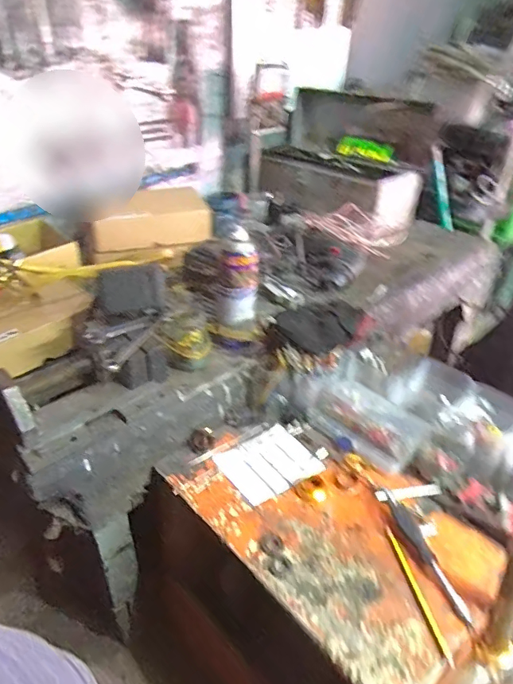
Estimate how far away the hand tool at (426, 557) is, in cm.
64.1
